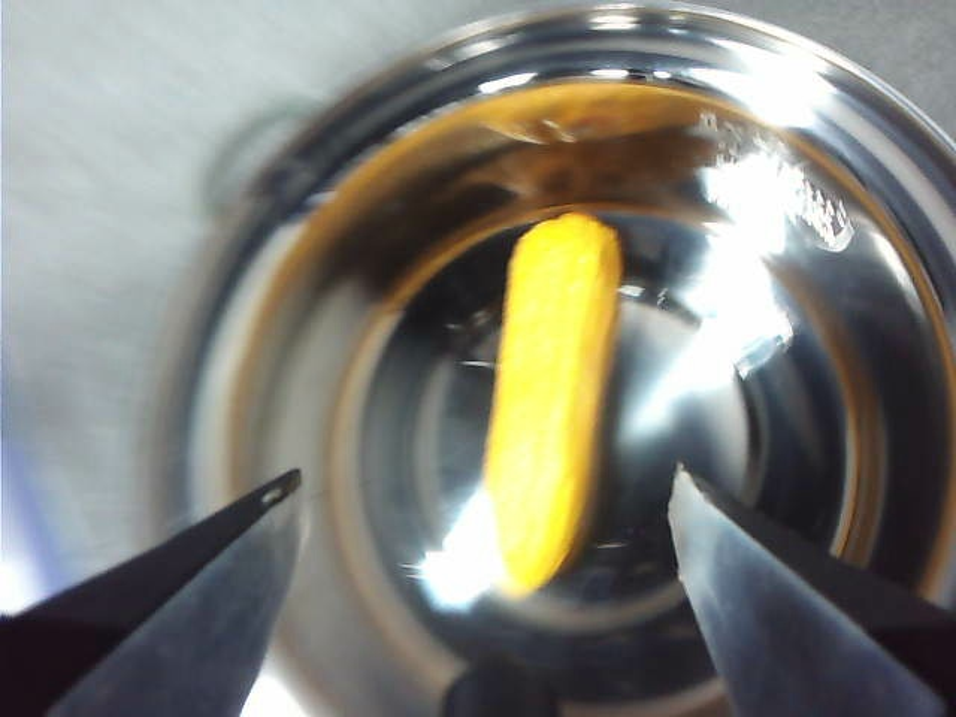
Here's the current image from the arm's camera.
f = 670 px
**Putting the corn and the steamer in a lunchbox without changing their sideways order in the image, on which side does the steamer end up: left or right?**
Right.

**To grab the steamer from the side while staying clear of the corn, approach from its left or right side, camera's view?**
Right.

